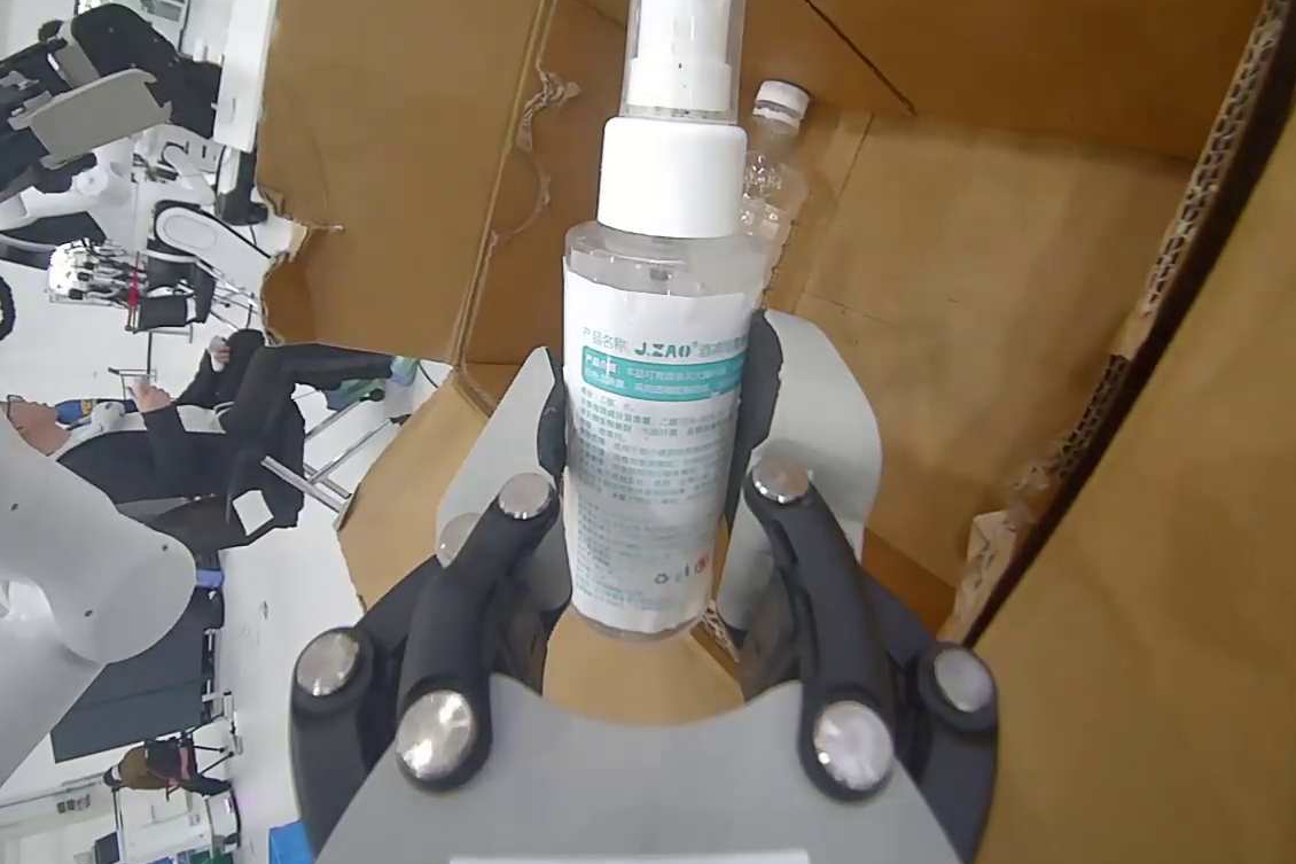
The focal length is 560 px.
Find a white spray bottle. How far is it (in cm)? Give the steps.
Pixel: (662, 331)
Edge pixels: (562, 282), (764, 282)
Apparent size = 764 − 562 = 202 px
Real size ≈ 3.9 cm
Depth = focal length × real size / apparent size = 560 × 3.9 / 202 = 10.8 cm
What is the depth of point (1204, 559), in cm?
9.6
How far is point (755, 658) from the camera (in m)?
0.082
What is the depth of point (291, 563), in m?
3.246
